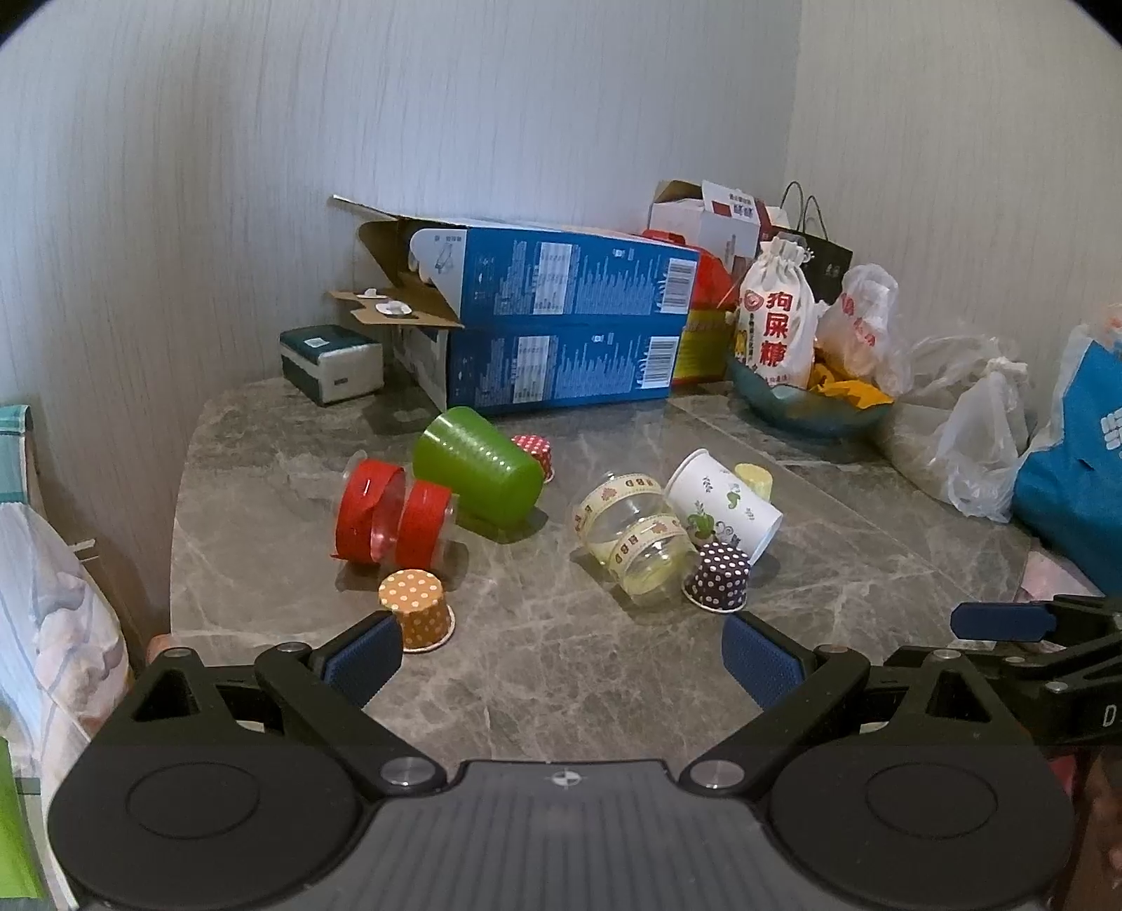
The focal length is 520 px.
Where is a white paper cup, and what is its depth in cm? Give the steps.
Location: (722, 502)
Edges: (674, 473), (765, 549)
Apparent size = √((765 - 674)² + (549 - 473)²) = 119 px
Actual size ≈ 8.4 cm
Depth = focal length · actual size / apparent size = 520 · 8.4 / 119 = 36.7 cm
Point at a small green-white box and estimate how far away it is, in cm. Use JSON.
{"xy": [329, 364], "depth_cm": 52.3}
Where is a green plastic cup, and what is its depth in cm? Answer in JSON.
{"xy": [477, 465], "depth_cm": 36.1}
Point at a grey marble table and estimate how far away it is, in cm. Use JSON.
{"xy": [562, 672], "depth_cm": 27.6}
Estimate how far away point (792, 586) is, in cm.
35.9
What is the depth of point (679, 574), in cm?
33.3
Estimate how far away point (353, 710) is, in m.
0.072
